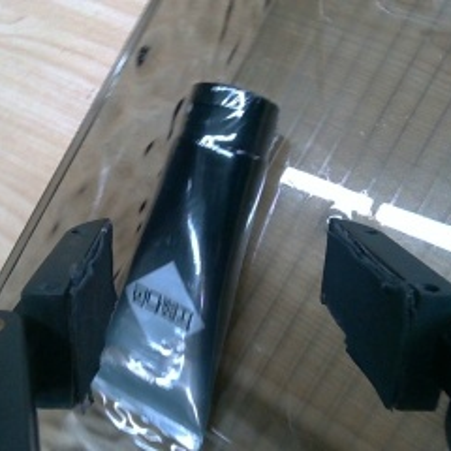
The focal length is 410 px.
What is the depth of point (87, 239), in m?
0.09
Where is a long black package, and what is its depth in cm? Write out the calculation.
Position in the image: (160, 357)
Endpoints: (146, 420), (230, 86)
Apparent size = sqrt((230 - 146)^2 + (420 - 86)^2) = 344 px
Physical size ≈ 13.9 cm
Depth = focal length * physical size / apparent size = 410 * 13.9 / 344 = 16.6 cm
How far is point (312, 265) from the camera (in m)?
0.17
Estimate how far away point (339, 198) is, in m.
0.17
